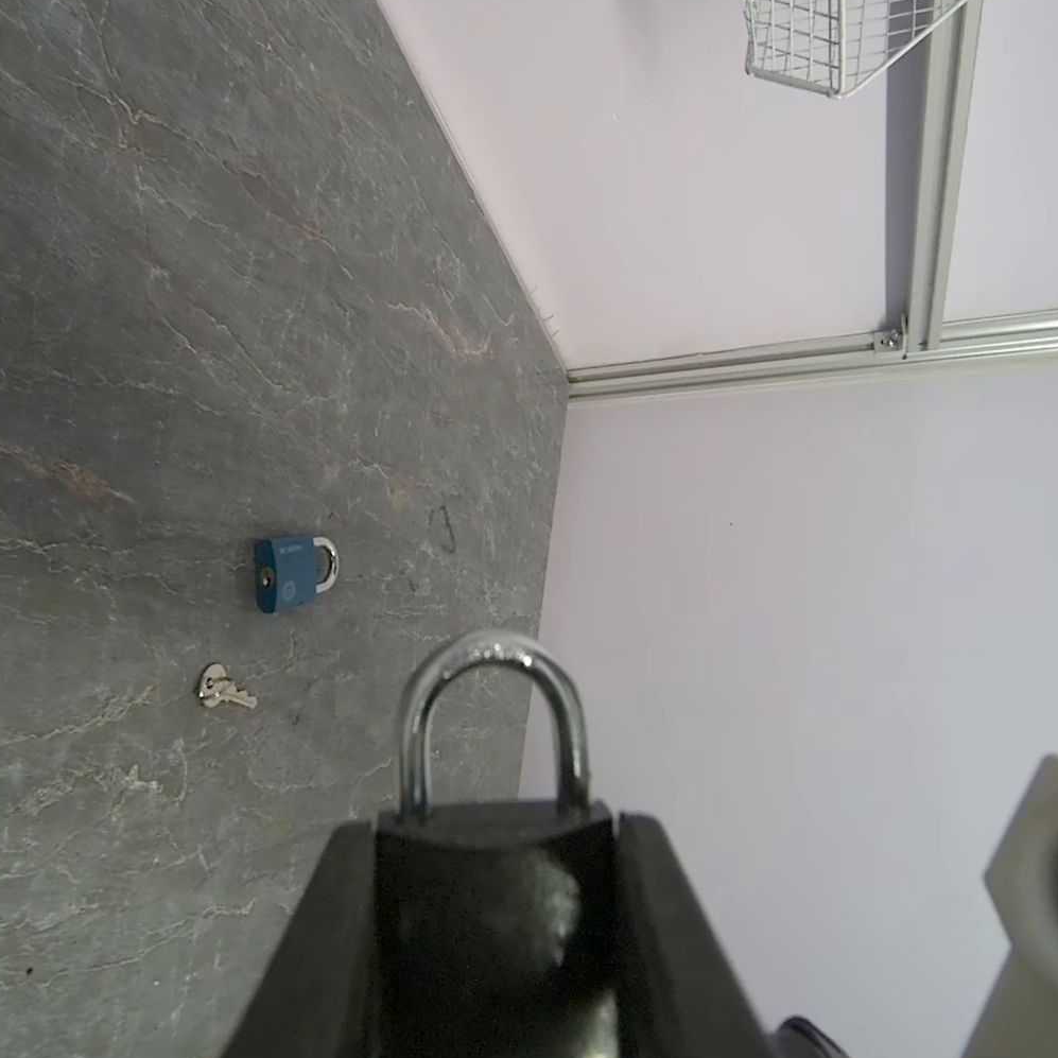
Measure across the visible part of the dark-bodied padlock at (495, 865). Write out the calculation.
Real size ≈ 2.9 cm
Edge pixels: (376, 867), (615, 864)
Size in the image = √((615 − 376)² + (867 − 864)²) = 239 px
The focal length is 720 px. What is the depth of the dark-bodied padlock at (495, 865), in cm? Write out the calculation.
Depth = focal length × real size ÷ size in the image = 720 × 2.9 ÷ 239 = 8.7 cm
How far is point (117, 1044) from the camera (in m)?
0.305
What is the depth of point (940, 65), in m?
0.519
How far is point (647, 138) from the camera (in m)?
0.645
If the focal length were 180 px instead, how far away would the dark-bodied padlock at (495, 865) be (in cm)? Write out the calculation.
Depth = focal length × real size ÷ size in the image = 180 × 2.9 ÷ 239 = 2.2 cm
